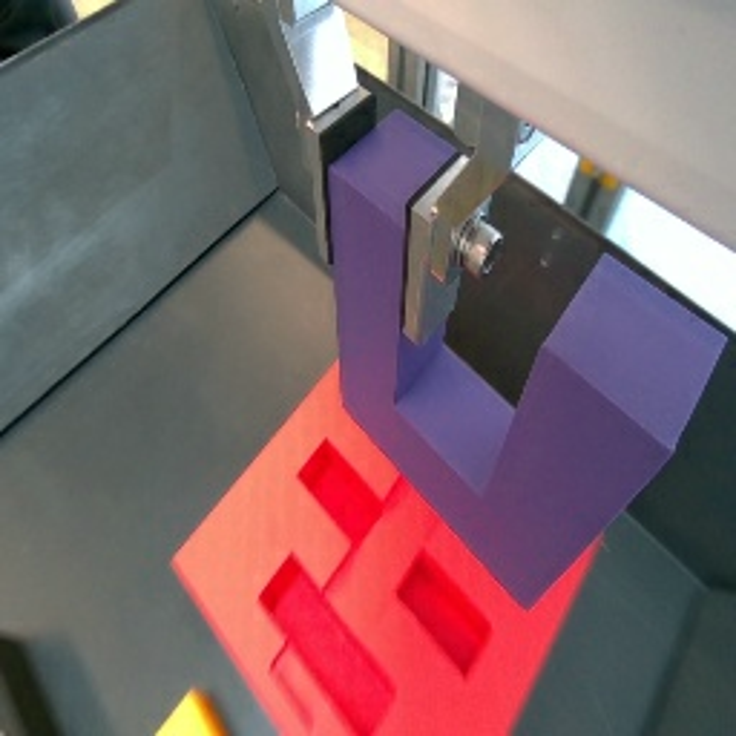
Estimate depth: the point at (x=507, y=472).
Approx. 134 mm.
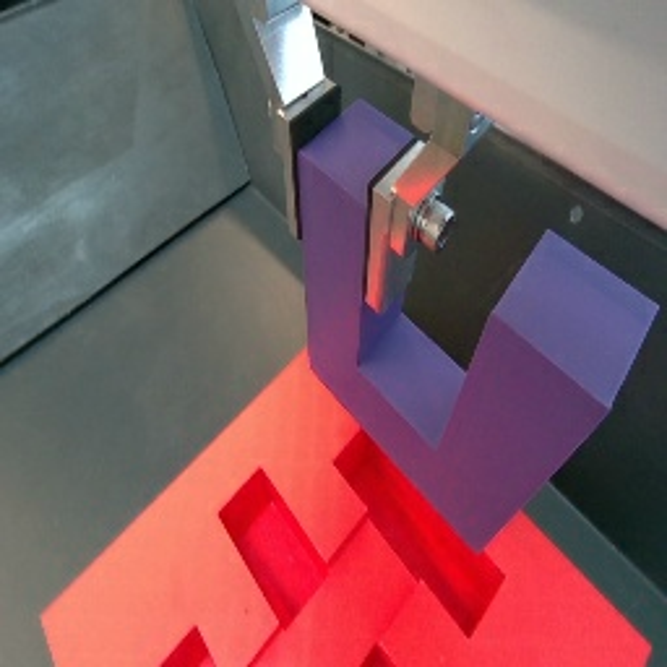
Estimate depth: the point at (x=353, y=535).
Approx. 242 mm.
